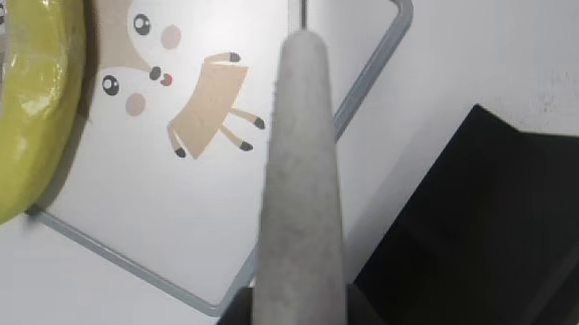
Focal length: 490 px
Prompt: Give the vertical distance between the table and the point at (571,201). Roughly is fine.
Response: ~0.10 metres.

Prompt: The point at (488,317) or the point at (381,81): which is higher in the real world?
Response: The point at (488,317).

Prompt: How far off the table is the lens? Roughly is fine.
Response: ~0.29 metres.

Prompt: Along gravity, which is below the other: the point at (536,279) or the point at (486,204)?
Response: The point at (486,204).

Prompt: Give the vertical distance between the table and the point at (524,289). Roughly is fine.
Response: ~0.11 metres.

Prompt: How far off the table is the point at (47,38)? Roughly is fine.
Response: ~0.03 metres.

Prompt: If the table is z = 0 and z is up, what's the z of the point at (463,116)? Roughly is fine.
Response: ~0.00 metres.

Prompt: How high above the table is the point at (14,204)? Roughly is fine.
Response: ~0.03 metres.

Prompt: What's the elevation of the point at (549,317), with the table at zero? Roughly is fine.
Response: ~0.12 metres.

